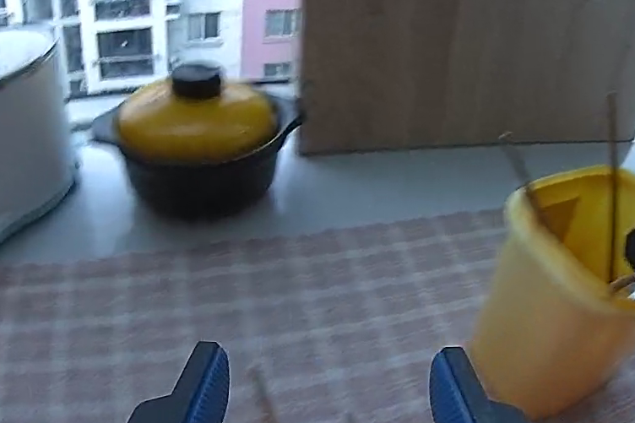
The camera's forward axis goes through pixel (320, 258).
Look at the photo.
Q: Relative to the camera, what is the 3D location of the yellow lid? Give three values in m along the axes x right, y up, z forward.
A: (-0.111, 0.097, 0.429)
